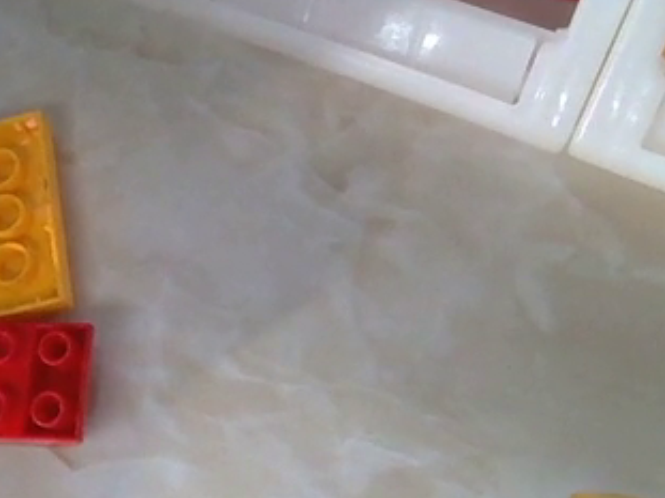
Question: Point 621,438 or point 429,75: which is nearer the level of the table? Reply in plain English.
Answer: Point 621,438 is lower.

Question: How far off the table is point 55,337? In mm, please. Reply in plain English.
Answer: Its height is 21 millimeters.

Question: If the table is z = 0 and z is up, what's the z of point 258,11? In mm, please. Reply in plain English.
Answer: Its height is 36 millimeters.

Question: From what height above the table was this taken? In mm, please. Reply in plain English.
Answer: The camera is at 234 millimeters.

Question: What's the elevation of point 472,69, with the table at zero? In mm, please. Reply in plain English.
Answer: Its height is 38 millimeters.

